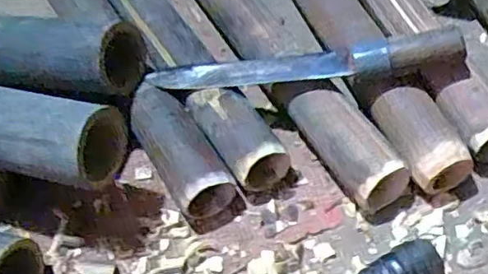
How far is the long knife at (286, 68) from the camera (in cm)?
60.3
